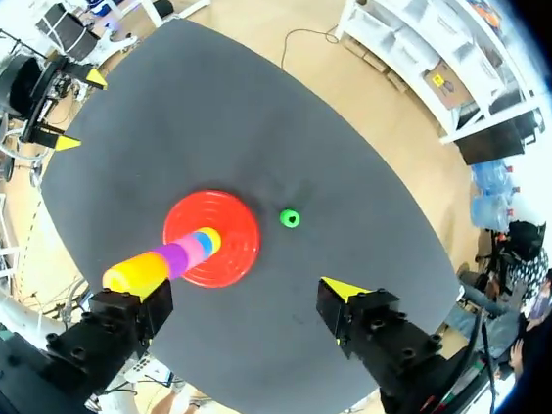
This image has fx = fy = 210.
How far apart, point to point, are the green cylinder at (290,218) and the spot at pixel (155,339), in metres?
Answer: about 0.403 m
Give me the depth of the spot at pixel (227,377). [metres]
Answer: about 0.345 m
Of the orange cylinder and the spot at pixel (372,134), which lies nearer to the camera?
Answer: the orange cylinder
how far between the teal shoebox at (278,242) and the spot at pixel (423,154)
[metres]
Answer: I can't tell, because I don't see any teal shoebox.
